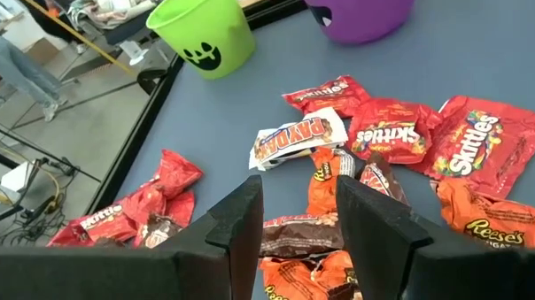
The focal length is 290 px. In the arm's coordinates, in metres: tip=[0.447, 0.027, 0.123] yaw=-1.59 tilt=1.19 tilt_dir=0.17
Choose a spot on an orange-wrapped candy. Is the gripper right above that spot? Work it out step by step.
Orange-wrapped candy: at (508, 224)
Spot straight below the gripper: (368, 295)
Offset right in the picture ≈ 0.090 m
Offset up in the picture ≈ 0.021 m
Picture right, in the arm's axes = (cos(yaw), sin(yaw)) = (cos(-1.59), sin(-1.59)) = (-0.019, -1.000)
Picture up, in the arm's axes = (-sin(yaw), cos(yaw)) = (1.000, -0.019)
Move = offset right × picture right + offset up × picture up = 0.090 × (-0.019, -1.000) + 0.021 × (1.000, -0.019) = (0.019, -0.090) m
New position = tip + move = (0.447, 0.027) + (0.019, -0.090) = (0.466, -0.063) m
Length of the move = √(0.019² + (-0.090)²) = 0.092 m
Lined up (within 0.02 m)? 0.092 ≥ 0.02, so no
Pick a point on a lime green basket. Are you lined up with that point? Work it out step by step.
Lime green basket: at (197, 20)
Spot straight below the gripper: (368, 295)
Offset right in the picture ≈ -0.128 m
Offset up in the picture ≈ 0.328 m
Picture right, in the arm's axes = (cos(yaw), sin(yaw)) = (cos(-1.59), sin(-1.59)) = (-0.019, -1.000)
Picture up, in the arm's axes = (-sin(yaw), cos(yaw)) = (1.000, -0.019)
Move = offset right × picture right + offset up × picture up = -0.128 × (-0.019, -1.000) + 0.328 × (1.000, -0.019) = (0.330, 0.122) m
New position = tip + move = (0.447, 0.027) + (0.330, 0.122) = (0.777, 0.149) m
Length of the move = √(0.330² + 0.122²) = 0.352 m
Lined up (within 0.02 m)? 0.352 ≥ 0.02, so no
